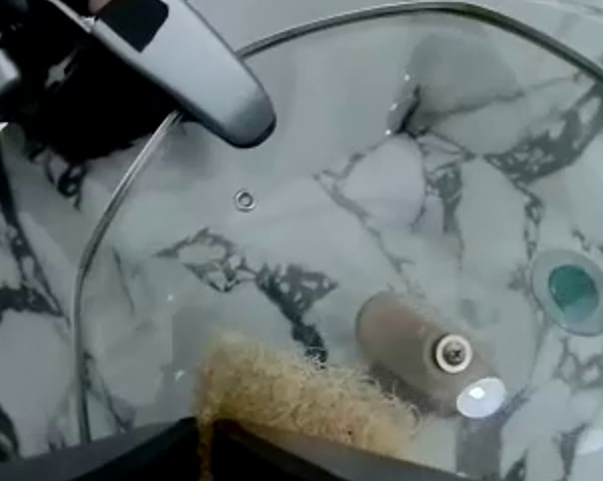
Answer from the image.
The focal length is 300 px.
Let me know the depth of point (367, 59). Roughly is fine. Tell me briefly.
I'd estimate 24cm.
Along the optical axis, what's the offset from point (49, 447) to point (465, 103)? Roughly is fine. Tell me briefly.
By about 17cm.
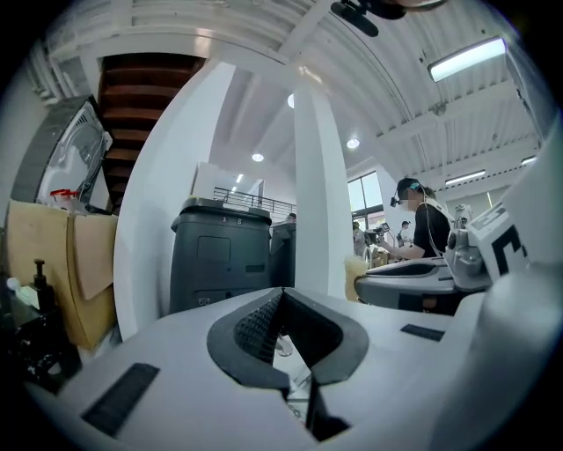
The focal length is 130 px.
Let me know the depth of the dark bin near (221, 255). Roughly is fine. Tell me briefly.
I'd estimate 63cm.
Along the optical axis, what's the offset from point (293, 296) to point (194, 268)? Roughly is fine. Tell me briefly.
By about 46cm.
